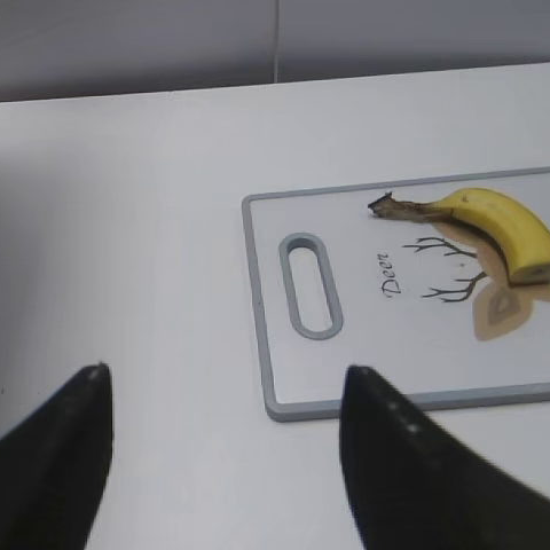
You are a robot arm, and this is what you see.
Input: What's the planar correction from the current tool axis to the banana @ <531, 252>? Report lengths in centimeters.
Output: Right by 24 centimeters / down by 7 centimeters.
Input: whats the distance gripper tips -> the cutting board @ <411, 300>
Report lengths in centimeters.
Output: 35 centimeters.
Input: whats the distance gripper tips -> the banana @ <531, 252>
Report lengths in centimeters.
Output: 39 centimeters.
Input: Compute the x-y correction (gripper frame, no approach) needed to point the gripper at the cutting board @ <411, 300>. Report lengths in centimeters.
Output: Right by 15 centimeters / down by 11 centimeters.
